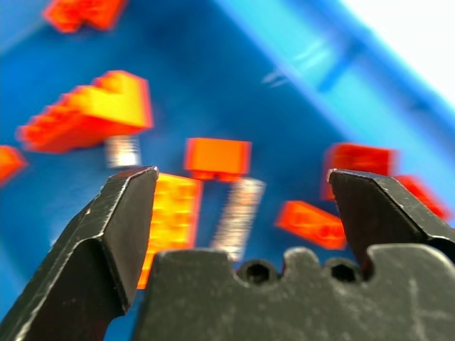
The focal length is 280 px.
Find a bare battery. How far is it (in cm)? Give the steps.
Location: (238, 217)
Edge pixels: (222, 212), (252, 222)
Size in pixels = √((252 - 222)² + (222 - 212)²) = 32 px
True size ≈ 1.6 cm
Depth = focal length · true size / size in pixels = 280 · 1.6 / 32 = 14.0 cm
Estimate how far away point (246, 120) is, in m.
0.159
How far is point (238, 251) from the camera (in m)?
0.146
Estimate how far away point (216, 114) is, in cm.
16.0
